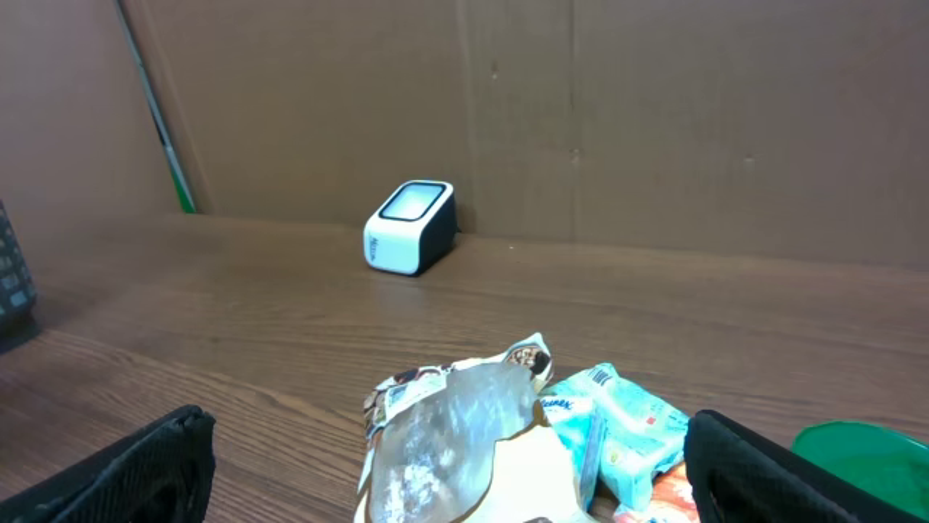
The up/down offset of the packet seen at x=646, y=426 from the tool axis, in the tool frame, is 0.15 m down.
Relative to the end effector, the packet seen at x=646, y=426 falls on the right.
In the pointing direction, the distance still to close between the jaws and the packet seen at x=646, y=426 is 0.16 m.
